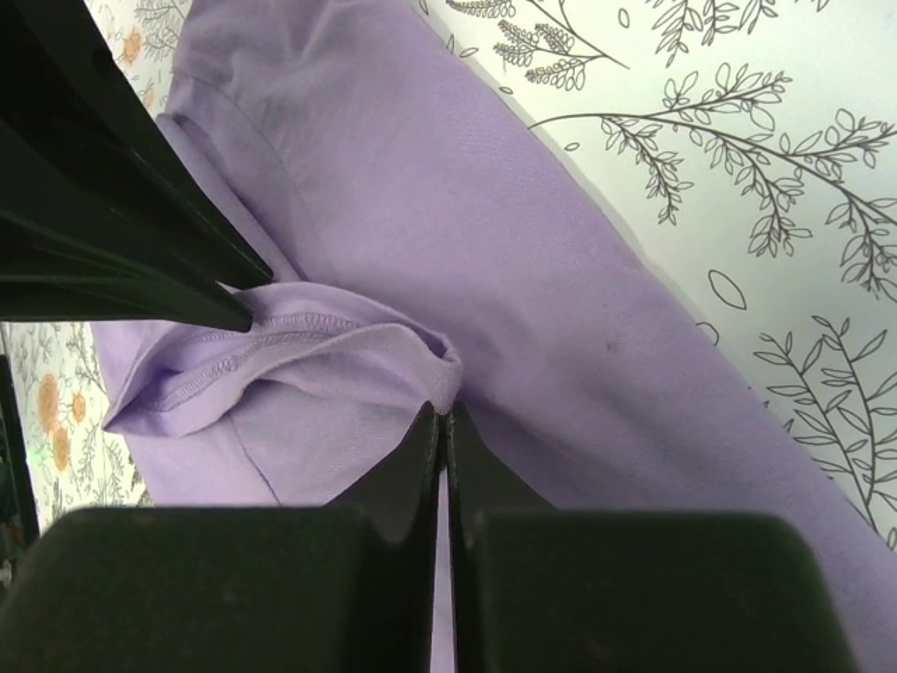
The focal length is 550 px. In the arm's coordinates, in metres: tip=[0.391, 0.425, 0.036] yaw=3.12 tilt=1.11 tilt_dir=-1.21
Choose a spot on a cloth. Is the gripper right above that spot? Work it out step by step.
Cloth: pixel (428, 239)
Spot straight below the gripper: (460, 413)
Error right in the image ≈ -0.012 m
Error up in the image ≈ 0.053 m
Image right, in the arm's axes = (cos(yaw), sin(yaw)) = (cos(3.12), sin(3.12)) = (-1.000, 0.022)
Image up, in the arm's axes = (-sin(yaw), cos(yaw)) = (-0.022, -1.000)
Move = error right · image right + error up · image up = -0.012 · (-1.000, 0.022) + 0.053 · (-0.022, -1.000) = (0.011, -0.053) m
New position = tip + move = (0.391, 0.425) + (0.011, -0.053) = (0.402, 0.372) m
Length of the move = √(0.011² + (-0.053)²) = 0.054 m
Lined up (within 0.02 m)? 0.054 ≥ 0.02, so no
